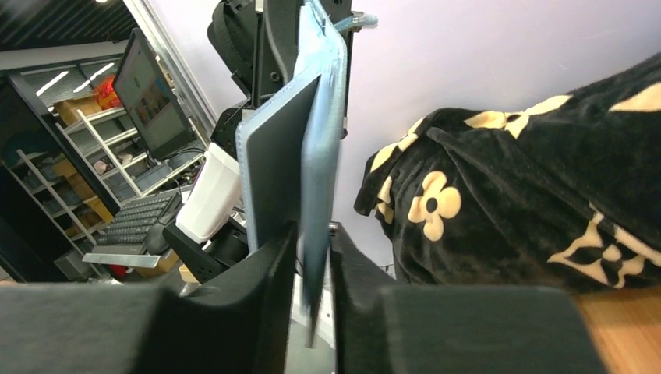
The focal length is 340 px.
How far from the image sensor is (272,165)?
0.12m

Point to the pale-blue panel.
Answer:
(323, 117)

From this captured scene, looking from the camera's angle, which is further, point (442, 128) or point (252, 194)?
point (442, 128)

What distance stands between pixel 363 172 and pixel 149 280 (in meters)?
3.72

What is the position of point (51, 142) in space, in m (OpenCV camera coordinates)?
(-3.126, -0.485, 3.753)

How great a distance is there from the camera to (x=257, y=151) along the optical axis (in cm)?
11.3

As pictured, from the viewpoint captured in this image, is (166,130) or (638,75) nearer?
(638,75)

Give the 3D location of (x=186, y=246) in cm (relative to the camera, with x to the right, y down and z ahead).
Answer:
(-20.1, 8.8, 47.7)

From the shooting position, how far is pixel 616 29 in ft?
1.67

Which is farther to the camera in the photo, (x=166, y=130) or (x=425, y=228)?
(x=166, y=130)

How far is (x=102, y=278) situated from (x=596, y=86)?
452.7 cm

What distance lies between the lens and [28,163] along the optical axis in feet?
12.39

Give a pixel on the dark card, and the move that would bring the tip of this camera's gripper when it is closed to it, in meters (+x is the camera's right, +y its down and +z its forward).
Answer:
(273, 164), offset (-0.013, -0.027, -0.029)

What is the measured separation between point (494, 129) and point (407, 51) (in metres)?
0.20

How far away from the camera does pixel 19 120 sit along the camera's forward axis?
363.2 cm

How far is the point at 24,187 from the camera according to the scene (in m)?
3.80

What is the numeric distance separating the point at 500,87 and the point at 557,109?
106mm

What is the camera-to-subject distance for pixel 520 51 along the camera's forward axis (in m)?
0.55

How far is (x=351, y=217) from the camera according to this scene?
0.79 meters
